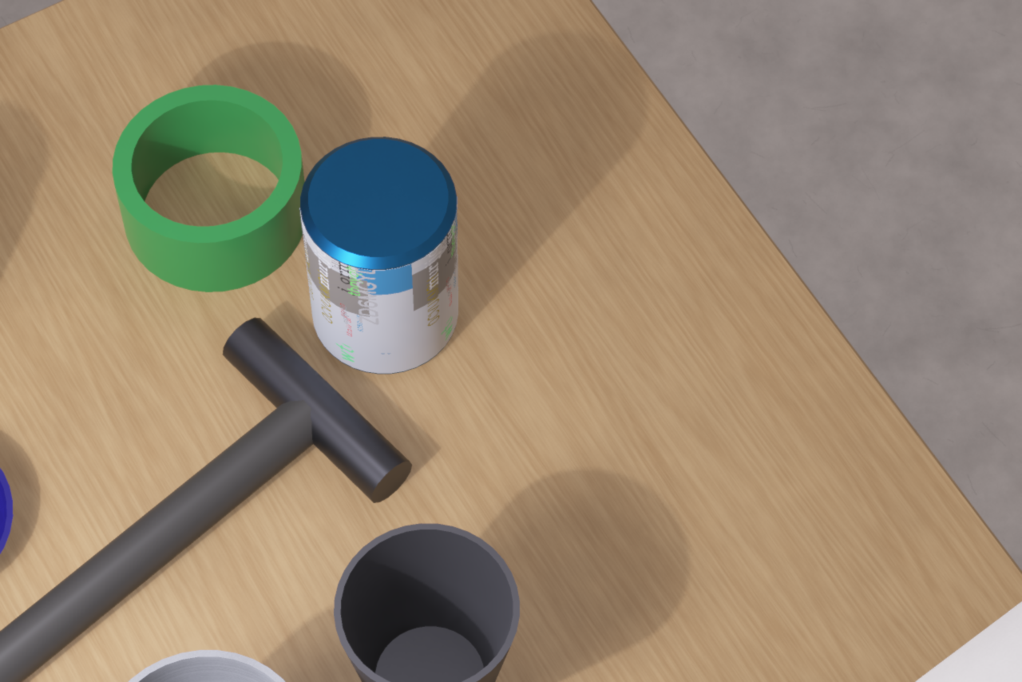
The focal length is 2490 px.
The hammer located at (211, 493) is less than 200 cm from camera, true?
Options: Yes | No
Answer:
Yes
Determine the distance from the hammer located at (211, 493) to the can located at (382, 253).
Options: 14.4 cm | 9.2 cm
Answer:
14.4 cm
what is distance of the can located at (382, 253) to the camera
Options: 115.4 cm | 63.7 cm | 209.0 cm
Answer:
115.4 cm
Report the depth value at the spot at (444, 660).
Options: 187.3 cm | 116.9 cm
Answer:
116.9 cm
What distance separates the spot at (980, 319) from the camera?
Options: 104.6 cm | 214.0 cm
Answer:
214.0 cm
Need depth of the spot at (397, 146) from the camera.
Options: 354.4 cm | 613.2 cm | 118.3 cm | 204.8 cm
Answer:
118.3 cm
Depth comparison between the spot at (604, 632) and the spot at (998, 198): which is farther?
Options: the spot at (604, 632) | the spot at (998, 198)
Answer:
the spot at (998, 198)
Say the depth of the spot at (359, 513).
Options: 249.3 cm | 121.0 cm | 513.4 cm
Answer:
121.0 cm
